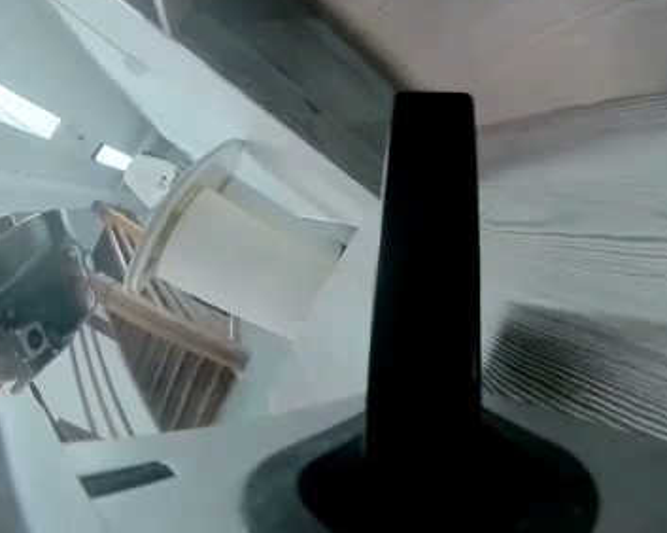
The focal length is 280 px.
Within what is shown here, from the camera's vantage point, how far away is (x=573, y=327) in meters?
0.111

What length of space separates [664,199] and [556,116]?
0.499ft

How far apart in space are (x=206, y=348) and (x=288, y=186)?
5.438 feet

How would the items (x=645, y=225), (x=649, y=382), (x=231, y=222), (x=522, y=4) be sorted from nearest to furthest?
(x=649, y=382) < (x=645, y=225) < (x=522, y=4) < (x=231, y=222)

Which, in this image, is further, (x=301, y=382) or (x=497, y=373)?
(x=301, y=382)

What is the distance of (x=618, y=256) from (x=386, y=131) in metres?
0.312

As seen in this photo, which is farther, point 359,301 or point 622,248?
point 359,301

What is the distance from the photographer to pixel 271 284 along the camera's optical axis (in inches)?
36.17

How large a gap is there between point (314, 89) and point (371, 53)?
84mm

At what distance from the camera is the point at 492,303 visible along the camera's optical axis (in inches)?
6.52

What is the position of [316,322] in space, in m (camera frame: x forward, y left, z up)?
(0.405, 0.025, -0.077)

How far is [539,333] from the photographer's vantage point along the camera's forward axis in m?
0.128

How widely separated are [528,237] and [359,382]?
0.638 feet

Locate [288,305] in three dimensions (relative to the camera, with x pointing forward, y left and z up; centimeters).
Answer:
(94.8, 14.6, -12.3)

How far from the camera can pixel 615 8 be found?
0.082 meters

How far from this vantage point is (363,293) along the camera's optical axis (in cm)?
33.2

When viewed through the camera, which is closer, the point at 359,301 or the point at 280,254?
the point at 359,301

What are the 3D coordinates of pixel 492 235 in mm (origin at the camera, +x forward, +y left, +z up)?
(201, -124, 25)

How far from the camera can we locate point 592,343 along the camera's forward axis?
99 millimetres

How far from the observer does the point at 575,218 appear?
13.9cm

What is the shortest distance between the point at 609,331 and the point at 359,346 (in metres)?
0.224

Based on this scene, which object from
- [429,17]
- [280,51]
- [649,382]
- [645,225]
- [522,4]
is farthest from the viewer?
[280,51]

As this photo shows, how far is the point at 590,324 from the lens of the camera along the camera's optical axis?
0.339 ft
